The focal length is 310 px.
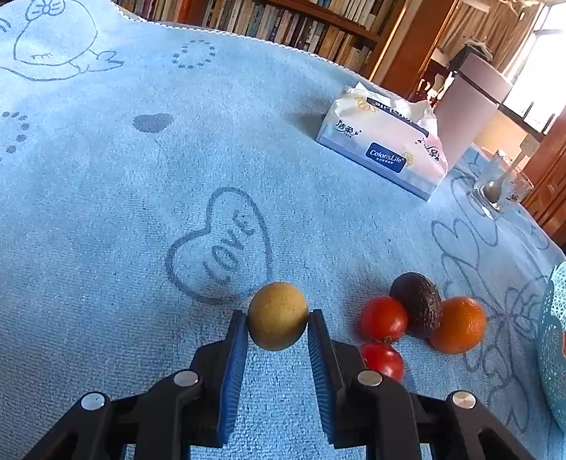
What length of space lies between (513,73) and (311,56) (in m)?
4.434

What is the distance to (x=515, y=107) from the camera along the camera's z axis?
279.8cm

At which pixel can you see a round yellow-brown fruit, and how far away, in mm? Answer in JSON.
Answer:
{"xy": [278, 314], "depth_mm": 112}

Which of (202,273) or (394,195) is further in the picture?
(394,195)

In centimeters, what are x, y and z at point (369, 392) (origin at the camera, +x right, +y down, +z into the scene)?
(2.2, 4.1, 6.9)

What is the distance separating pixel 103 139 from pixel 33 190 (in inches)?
2.53

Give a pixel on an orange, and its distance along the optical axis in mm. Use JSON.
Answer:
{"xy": [457, 325], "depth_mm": 152}

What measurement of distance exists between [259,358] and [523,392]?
0.215 metres

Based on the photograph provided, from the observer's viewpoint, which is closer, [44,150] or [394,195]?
[44,150]

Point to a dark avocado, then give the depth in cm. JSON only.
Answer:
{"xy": [417, 303], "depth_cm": 15.4}

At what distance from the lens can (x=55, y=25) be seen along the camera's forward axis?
0.196m

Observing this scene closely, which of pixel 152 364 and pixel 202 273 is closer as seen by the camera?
pixel 152 364

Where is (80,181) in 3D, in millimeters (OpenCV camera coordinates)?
(-120, -30, 155)

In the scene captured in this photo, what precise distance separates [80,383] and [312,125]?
0.290 metres

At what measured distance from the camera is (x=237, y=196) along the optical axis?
0.639 ft

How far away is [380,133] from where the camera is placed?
261mm

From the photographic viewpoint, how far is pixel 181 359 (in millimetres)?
117

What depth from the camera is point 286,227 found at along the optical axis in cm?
19.3

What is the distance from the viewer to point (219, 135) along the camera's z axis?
0.231 meters

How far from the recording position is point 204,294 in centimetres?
14.3
